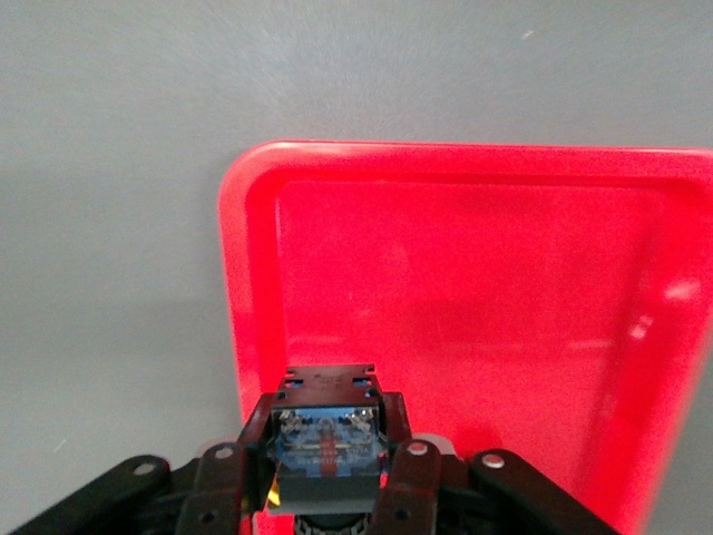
Camera-to-point (536,379) range in centimeters? No need to be exact.
Its depth is about 28 cm.

Compute the depth of point (621,453) in camera coordinates. [centimeters] No need to be exact.
I'd say 28 cm.

Please report the distance between the lens and point (445,219). [centimeters] No need to be exact.
Its depth is about 24 cm.

Find the depth of point (484,476). [centimeters] No need to be exact.
Around 10 cm.

how far is point (686,70) from point (445,219) in real life
[centimeters] No need to be exact.
It's about 14 cm.

